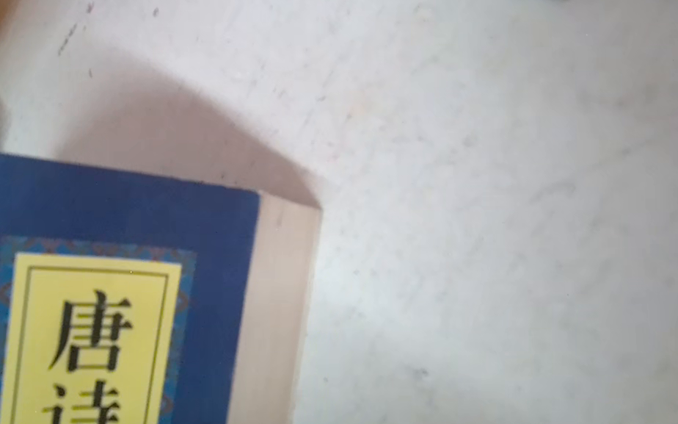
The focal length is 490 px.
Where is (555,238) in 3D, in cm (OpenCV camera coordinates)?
(3.3, 0.4, 9.7)

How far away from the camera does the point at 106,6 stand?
13.2 cm

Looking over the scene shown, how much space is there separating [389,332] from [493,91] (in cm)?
4.5

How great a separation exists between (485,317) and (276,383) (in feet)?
0.12

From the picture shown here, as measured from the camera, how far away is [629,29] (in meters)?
0.10

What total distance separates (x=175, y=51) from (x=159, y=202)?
0.191 ft

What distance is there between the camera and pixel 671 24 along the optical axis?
0.10 metres

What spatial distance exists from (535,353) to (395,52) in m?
0.06

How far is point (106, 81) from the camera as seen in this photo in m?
0.13

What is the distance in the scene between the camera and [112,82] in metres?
0.13

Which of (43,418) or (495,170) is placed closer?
(43,418)

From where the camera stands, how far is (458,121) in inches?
4.08

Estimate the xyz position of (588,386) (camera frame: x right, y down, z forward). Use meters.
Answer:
(0.036, 0.025, 0.092)

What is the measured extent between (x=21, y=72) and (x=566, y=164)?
0.476 ft

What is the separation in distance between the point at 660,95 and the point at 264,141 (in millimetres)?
65

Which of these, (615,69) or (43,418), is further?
(615,69)

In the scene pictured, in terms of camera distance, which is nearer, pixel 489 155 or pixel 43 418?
pixel 43 418

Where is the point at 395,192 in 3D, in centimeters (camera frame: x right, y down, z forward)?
(0.9, -0.3, 10.4)

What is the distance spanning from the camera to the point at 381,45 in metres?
0.11

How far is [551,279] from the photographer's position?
96 mm

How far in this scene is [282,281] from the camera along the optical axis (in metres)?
0.10
